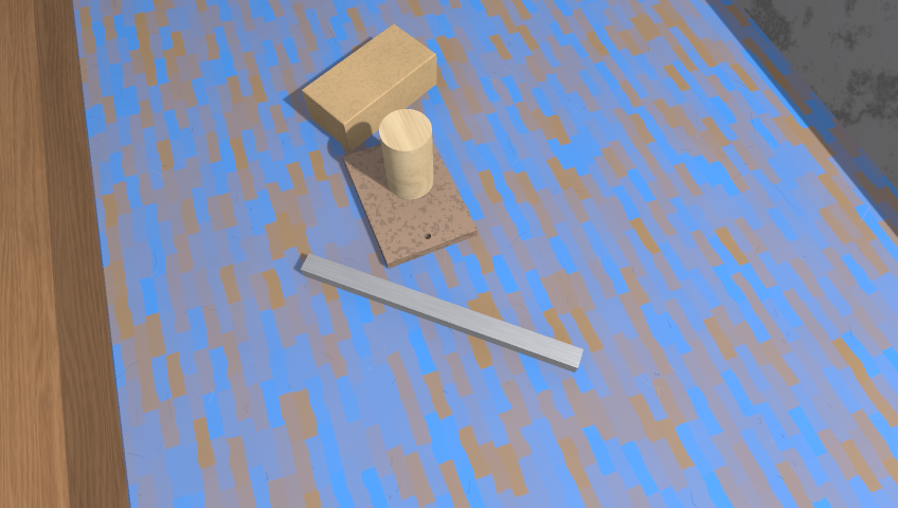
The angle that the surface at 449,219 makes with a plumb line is 90 degrees.
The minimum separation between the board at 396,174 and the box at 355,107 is 8 millimeters.
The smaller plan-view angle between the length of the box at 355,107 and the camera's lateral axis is 46 degrees.
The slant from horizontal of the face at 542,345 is 0 degrees.
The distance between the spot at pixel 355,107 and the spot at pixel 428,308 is 175 millimeters.
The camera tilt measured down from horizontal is 64 degrees.
